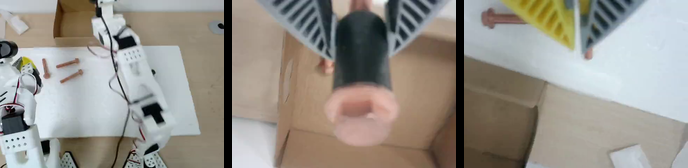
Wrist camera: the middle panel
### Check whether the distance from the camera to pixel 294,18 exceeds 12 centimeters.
no

